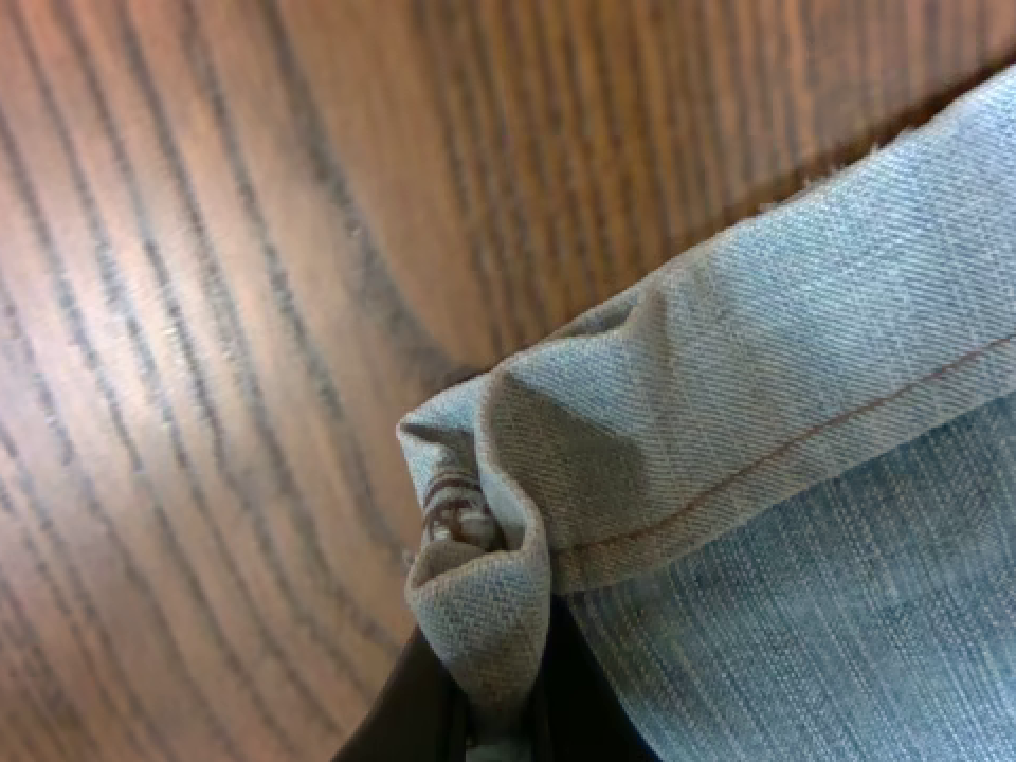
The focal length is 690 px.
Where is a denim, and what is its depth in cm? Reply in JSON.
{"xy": [970, 261], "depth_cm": 7.7}
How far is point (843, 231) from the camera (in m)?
0.077
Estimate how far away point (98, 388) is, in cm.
9.2
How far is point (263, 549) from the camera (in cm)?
9.7
